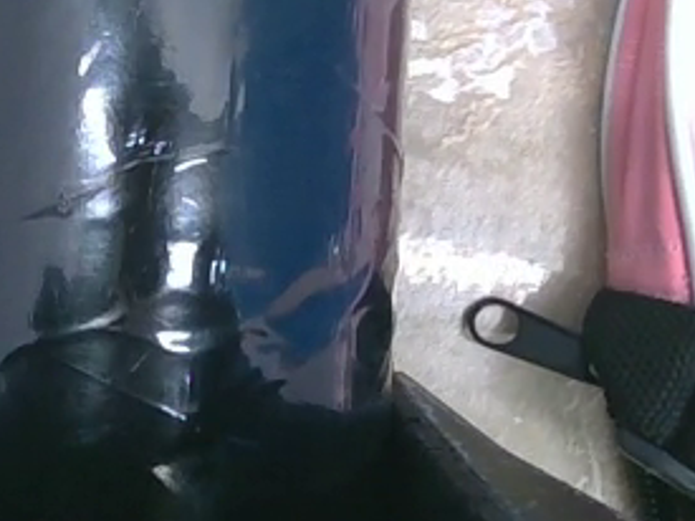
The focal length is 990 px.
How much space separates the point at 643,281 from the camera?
159mm

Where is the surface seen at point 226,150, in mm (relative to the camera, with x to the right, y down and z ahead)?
(-12, -11, 98)

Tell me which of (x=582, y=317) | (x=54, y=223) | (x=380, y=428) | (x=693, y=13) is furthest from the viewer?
(x=582, y=317)

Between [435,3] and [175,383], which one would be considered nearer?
[175,383]

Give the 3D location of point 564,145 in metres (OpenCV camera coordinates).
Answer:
(0.035, -0.019, 0.170)

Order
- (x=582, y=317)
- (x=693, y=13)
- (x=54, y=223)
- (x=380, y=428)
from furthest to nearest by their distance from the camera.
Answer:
(x=582, y=317) → (x=693, y=13) → (x=380, y=428) → (x=54, y=223)

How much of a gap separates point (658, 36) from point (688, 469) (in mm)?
62

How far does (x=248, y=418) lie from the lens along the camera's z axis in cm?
10.2

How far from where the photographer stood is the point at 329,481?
110 millimetres

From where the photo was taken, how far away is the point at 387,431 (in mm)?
125

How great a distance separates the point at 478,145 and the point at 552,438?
0.051 metres

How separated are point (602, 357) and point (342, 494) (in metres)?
0.060

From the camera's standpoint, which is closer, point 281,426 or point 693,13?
point 281,426

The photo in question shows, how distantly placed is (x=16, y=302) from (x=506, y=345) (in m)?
0.092

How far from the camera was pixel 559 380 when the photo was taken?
0.567 ft

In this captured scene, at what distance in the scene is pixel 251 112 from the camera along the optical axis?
99 mm

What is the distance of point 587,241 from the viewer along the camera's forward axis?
17.2 centimetres

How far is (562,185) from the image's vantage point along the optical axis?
17.1 cm

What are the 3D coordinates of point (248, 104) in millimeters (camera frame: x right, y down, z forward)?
(-10, -16, 99)

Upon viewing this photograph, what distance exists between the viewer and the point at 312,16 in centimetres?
10.2

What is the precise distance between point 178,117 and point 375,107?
2.5cm

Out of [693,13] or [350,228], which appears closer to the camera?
[350,228]
